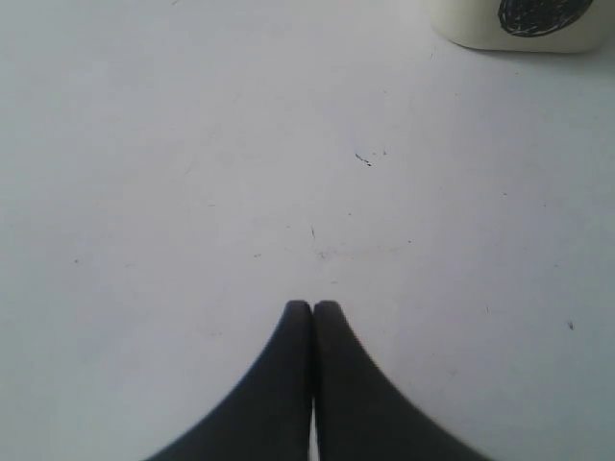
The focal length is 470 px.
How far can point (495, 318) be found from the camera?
256 millimetres

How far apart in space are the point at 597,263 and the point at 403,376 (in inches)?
5.81

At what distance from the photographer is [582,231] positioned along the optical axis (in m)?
0.305

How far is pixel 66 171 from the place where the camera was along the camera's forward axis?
318mm

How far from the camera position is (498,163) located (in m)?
0.343

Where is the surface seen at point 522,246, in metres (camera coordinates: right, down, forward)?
(0.133, 0.023, 0.293)

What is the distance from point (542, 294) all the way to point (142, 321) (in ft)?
0.716

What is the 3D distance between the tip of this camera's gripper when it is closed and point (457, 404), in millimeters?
143

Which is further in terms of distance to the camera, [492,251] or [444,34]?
[444,34]

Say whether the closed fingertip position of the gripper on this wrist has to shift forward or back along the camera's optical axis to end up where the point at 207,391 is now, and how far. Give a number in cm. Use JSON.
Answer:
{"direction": "forward", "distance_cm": 10.4}

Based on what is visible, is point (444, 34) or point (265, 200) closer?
point (265, 200)

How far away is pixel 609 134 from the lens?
370mm

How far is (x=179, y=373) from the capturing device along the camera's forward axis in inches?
8.95

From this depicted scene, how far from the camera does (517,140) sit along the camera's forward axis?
36.0 cm

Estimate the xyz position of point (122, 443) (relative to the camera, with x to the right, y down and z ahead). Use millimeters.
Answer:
(-81, 103, 210)

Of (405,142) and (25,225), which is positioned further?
(405,142)

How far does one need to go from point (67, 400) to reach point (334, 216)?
17.3cm

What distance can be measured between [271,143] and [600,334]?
23.4 centimetres

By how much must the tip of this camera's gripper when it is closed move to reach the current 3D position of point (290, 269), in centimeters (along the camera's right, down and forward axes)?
(-1.0, 0.3, 15.1)

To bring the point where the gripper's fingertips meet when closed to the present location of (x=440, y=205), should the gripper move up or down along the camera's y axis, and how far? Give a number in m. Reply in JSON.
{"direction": "up", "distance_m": 0.035}

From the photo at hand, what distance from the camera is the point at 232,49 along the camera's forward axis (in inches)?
16.64

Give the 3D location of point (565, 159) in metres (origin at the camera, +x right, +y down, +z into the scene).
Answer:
(0.190, -0.036, 0.349)

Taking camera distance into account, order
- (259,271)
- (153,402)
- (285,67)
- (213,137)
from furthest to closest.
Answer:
(285,67) → (213,137) → (259,271) → (153,402)

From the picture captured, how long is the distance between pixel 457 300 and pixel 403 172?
0.342 feet

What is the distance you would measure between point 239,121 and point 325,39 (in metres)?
0.137

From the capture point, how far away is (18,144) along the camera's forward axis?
0.333m

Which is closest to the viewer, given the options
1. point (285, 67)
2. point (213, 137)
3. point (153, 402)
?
point (153, 402)
